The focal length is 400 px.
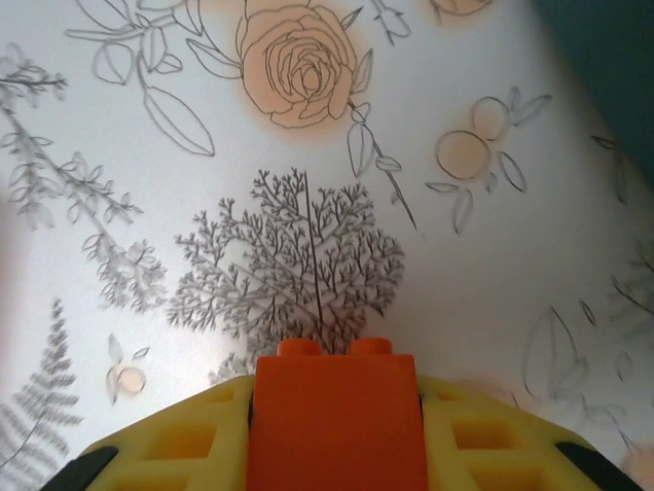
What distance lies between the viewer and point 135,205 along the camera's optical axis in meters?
0.097

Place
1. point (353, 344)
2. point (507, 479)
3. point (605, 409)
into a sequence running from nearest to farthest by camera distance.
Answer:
point (507, 479) < point (353, 344) < point (605, 409)

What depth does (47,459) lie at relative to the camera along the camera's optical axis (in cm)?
11.1

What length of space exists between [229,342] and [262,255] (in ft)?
0.081

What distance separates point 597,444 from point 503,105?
0.312 ft

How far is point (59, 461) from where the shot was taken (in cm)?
11.1

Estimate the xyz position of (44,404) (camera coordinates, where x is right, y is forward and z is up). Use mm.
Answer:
(-76, 107, -43)

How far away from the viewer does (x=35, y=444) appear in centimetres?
11.0

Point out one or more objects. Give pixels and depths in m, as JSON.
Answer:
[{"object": "held orange brick", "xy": [332, 452], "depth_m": 0.069}]

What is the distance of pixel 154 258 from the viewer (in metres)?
0.099

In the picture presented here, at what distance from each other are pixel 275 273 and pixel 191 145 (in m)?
0.036

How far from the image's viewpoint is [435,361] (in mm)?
104

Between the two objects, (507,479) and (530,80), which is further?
(530,80)

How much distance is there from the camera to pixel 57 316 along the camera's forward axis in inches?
4.04

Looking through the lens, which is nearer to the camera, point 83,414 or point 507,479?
point 507,479

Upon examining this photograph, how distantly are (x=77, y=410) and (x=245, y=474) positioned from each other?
0.255 feet

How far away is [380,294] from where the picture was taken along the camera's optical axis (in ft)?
0.331

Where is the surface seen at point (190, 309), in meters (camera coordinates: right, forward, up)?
(-0.035, 0.102, -0.016)
